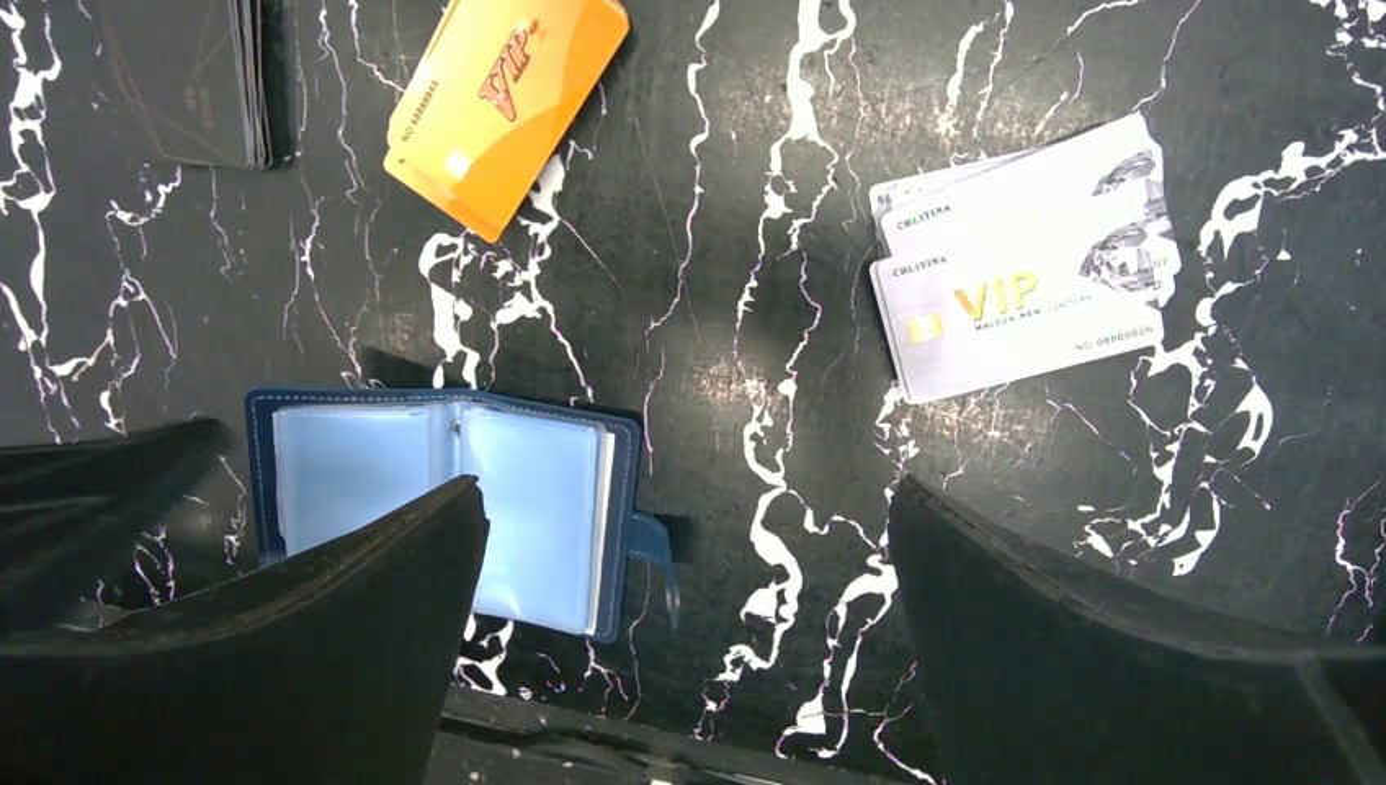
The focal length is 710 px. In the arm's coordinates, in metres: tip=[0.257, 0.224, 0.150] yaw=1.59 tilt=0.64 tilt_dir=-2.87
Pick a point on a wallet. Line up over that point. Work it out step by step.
Wallet: pixel (353, 448)
Spot straight below the gripper: (747, 362)
Offset right in the picture ~ -0.151 m
Offset up in the picture ~ -0.033 m
Picture right, in the arm's axes = (cos(yaw), sin(yaw)) = (cos(1.59), sin(1.59)) = (-0.019, 1.000)
Picture up, in the arm's axes = (-sin(yaw), cos(yaw)) = (-1.000, -0.019)
Move = offset right * picture right + offset up * picture up = -0.151 * (-0.019, 1.000) + (-0.033) * (-1.000, -0.019) = (0.036, -0.150) m
Goal = tip + move = (0.257, 0.224) + (0.036, -0.150) = (0.293, 0.074) m
Distance to move = sqrt(0.036**2 + (-0.150)**2) = 0.154 m
Already lined up (within 0.02 m)? 0.154 >= 0.02, so no
